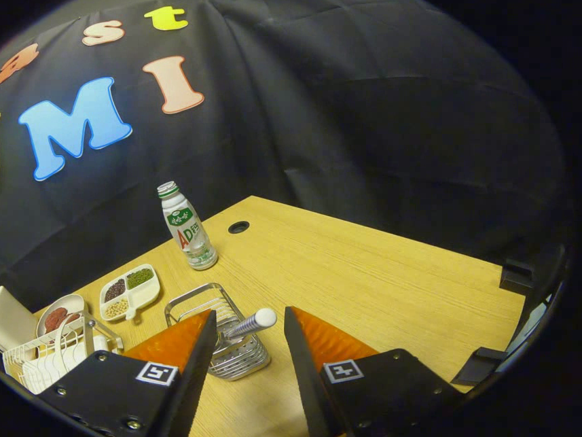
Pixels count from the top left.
> I wonder if the divided snack tray located at (132, 291) is further away from the camera than pixel (115, 339).
yes
> From where the camera stands, is pixel (401, 291) or the bottle located at (187, 228) closer? Reply in plain English.
Going with pixel (401, 291).
> how far away is pixel (411, 184) from the camera in this shot
Reply in plain English.
Estimated at 54.1 centimetres.
